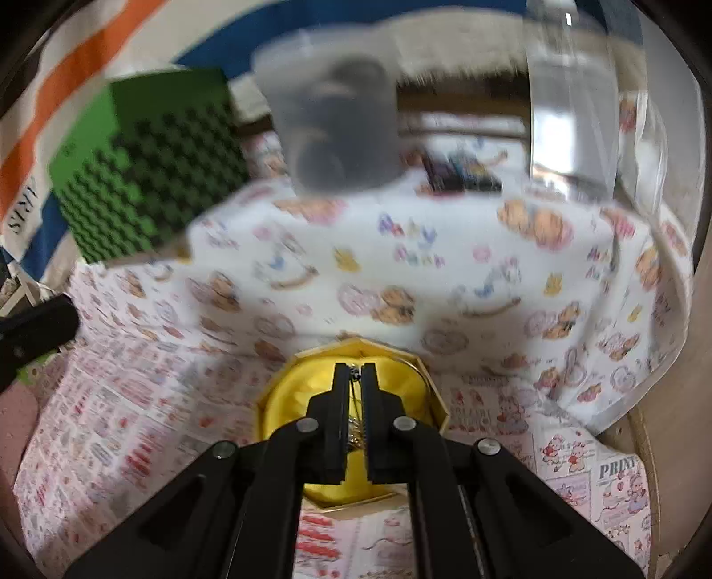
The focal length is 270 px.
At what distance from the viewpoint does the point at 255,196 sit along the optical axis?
0.186m

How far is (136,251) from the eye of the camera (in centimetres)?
16.0

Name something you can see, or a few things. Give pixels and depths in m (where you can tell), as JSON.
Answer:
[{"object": "yellow box", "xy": [285, 392], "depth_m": 0.174}, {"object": "chain", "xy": [354, 373]}]

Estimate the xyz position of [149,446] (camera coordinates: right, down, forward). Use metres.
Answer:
(-0.189, 0.135, 0.172)

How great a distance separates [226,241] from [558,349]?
0.866 ft

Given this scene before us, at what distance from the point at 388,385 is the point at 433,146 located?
0.193m

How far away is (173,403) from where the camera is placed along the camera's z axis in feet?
0.697

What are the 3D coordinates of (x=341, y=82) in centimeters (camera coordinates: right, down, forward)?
(-0.7, -11.7, 11.1)

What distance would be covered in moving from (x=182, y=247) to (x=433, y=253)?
0.586 feet

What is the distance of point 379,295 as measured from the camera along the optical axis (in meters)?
0.175

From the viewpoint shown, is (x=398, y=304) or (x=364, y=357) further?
(x=364, y=357)

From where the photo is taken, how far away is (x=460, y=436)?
0.165m

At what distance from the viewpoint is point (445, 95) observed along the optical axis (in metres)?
0.223

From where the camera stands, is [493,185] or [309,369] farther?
[309,369]

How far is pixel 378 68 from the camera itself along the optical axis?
110 millimetres

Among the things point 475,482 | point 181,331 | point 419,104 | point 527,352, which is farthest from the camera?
point 181,331

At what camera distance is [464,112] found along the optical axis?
18.3 centimetres

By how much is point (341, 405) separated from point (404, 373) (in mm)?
99
